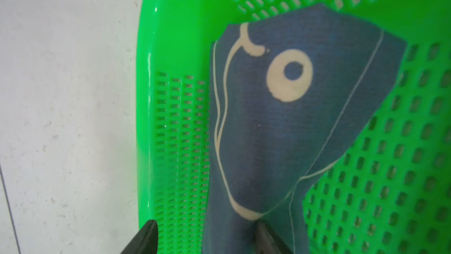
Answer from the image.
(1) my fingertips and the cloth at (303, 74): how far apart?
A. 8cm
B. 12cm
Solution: A. 8cm
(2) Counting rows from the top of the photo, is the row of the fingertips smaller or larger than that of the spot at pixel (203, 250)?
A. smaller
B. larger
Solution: A. smaller
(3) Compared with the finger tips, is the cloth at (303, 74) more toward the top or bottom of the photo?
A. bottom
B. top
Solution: B. top
